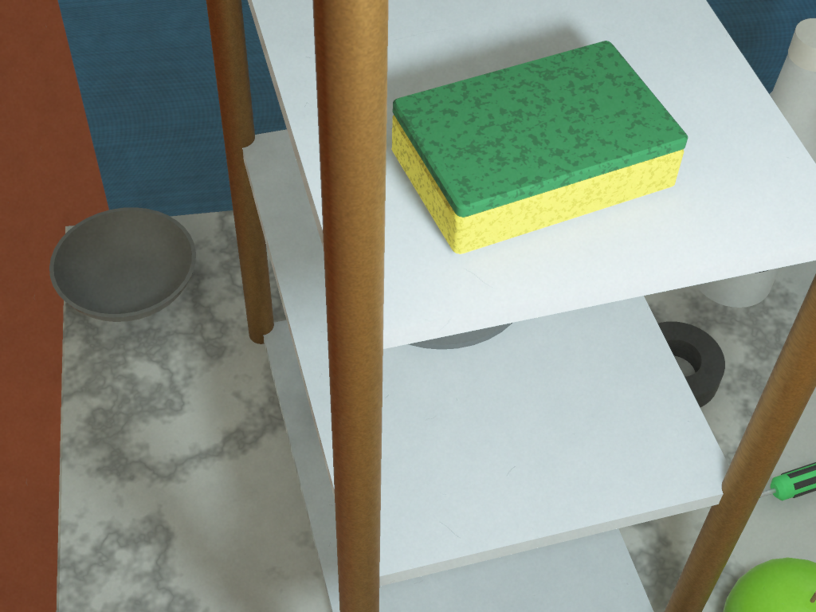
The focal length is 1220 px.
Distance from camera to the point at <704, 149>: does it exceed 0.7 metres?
no
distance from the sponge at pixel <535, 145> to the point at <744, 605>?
0.379 metres
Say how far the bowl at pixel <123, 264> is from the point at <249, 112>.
0.252 metres
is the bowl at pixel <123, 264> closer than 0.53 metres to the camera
no
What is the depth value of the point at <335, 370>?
0.410 metres
